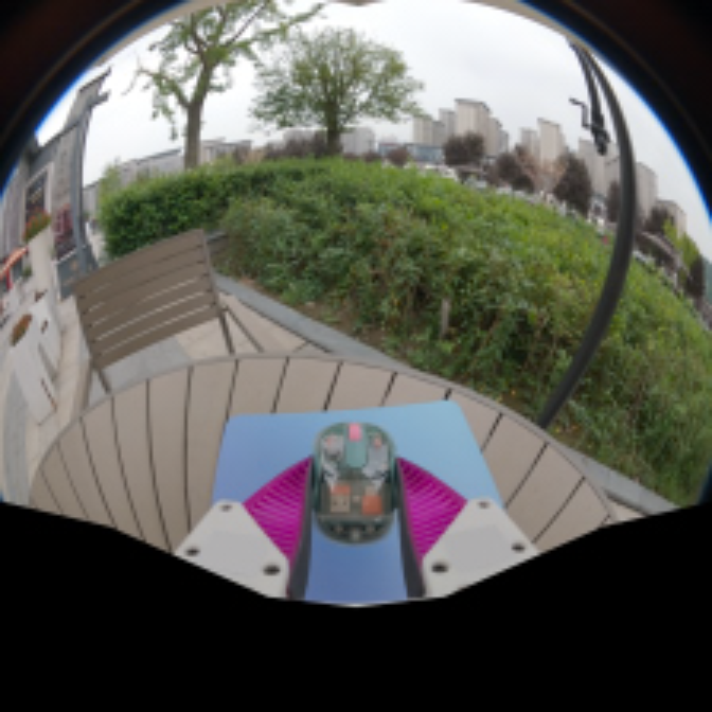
The camera is separated from the surface at (211, 335) by one thousand seven hundred fifty-nine millimetres.
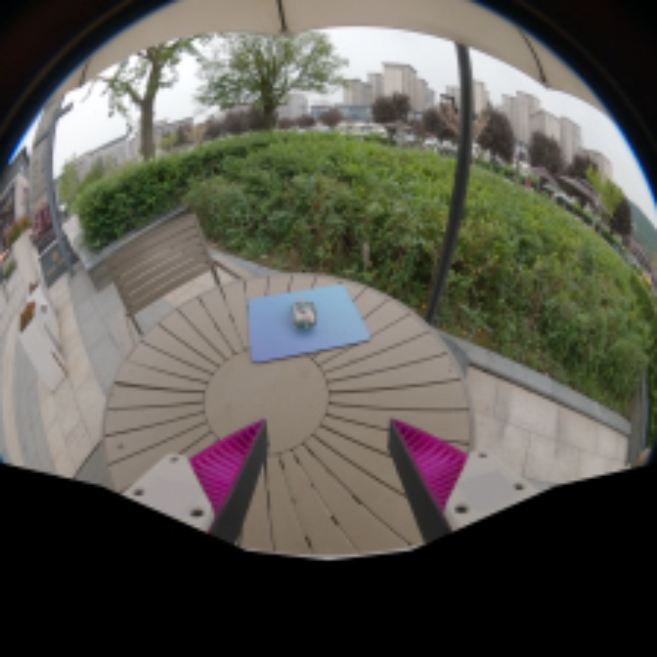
The camera is separated from the surface at (347, 412) by four hundred thirty-nine millimetres.
